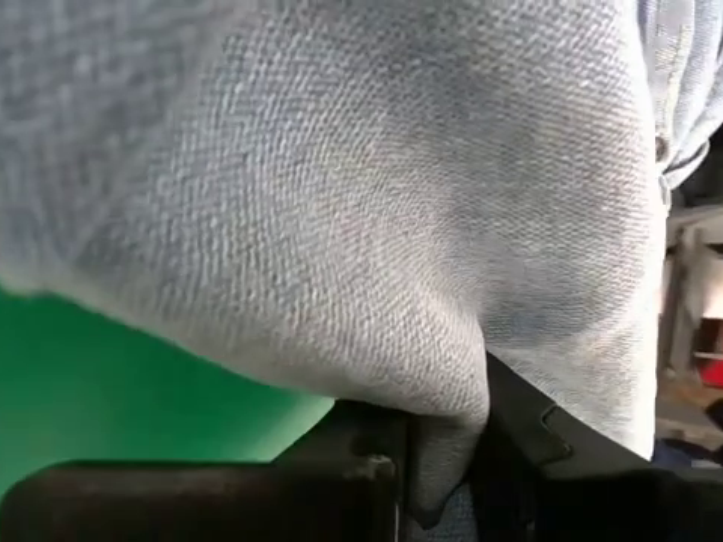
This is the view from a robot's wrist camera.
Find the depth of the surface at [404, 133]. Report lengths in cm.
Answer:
6.6 cm
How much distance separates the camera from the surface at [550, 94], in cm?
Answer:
6.3 cm
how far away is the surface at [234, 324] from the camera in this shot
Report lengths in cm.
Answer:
6.7 cm
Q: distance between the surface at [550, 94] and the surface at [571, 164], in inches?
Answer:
0.5 in
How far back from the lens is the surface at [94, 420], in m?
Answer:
0.142 m
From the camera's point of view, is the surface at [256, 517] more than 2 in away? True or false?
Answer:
false
